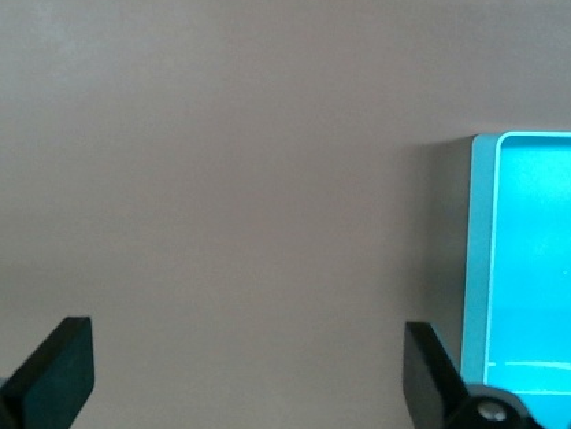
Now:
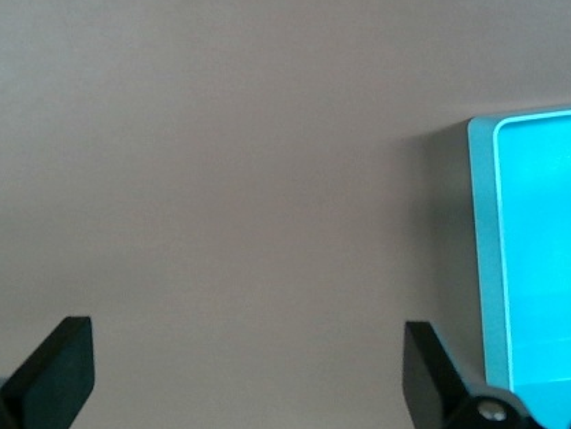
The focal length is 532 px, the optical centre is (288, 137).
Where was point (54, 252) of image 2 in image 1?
[74, 207]
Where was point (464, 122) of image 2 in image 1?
[470, 137]
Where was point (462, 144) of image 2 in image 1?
[465, 157]
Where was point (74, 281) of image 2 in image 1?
[88, 237]
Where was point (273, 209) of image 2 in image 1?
[284, 194]
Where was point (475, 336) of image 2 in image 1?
[456, 341]
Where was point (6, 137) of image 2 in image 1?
[48, 93]
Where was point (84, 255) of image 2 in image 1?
[101, 214]
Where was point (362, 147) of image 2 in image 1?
[373, 148]
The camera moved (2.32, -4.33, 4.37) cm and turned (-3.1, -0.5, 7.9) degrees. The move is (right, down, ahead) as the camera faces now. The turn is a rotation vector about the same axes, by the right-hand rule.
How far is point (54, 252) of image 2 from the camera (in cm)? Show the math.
In image 1: (74, 207)
Lens distortion: small
Without the rotation = (74, 207) rotated by (3.1, 0.5, -7.9) degrees = (90, 206)
Shift in y = 206 − 252 = -46 px
Pixels from centre = 206 − 137 = 69 px
Depth = (focal length × move down − pixels from centre × move ahead) ÷ shift = (532 × (-4.33) − 69 × 4.37) ÷ (-46) = (-2303.56 − 301.53) ÷ (-46) = -2605.09 ÷ (-46) = 56.6 cm
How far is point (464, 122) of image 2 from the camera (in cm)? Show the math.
In image 1: (470, 137)
Lens distortion: small
Without the rotation = (470, 137) rotated by (3.1, 0.5, -7.9) degrees = (472, 83)
Shift in y = 83 − 122 = -39 px
Pixels from centre = 83 − 137 = -54 px
Depth = (focal length × move down − pixels from centre × move ahead) ÷ shift = (532 × (-4.33) − (-54) × 4.37) ÷ (-39) = (-2303.56 − (-235.98)) ÷ (-39) = -2067.58 ÷ (-39) = 53.0 cm
